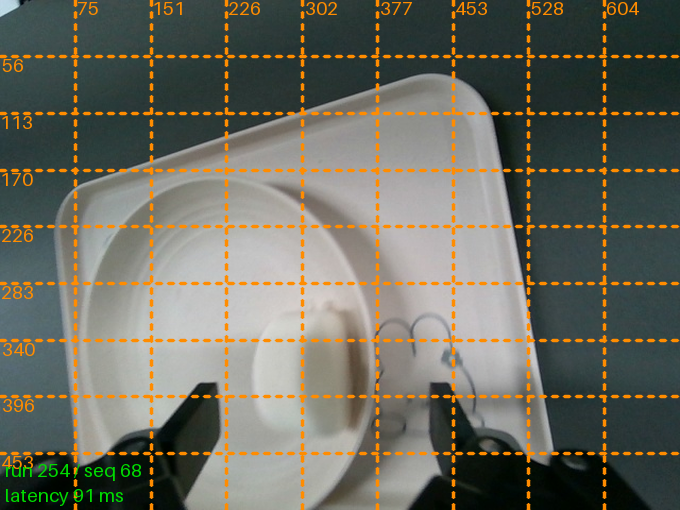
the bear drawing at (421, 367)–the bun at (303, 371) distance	6.4 centimeters.
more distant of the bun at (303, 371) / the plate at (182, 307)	The plate.
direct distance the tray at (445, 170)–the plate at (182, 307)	18.3 centimeters.
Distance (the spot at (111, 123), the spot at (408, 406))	27.9 centimeters.
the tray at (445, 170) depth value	21.1 centimeters.
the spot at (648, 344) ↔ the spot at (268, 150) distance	22.1 centimeters.
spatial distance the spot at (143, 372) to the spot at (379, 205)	19.3 centimeters.
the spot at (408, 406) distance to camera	21.4 centimeters.
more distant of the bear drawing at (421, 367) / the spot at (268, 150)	The spot at (268, 150).
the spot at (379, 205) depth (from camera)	22.4 centimeters.
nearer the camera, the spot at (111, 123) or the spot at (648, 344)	The spot at (648, 344).
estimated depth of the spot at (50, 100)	31.7 centimeters.
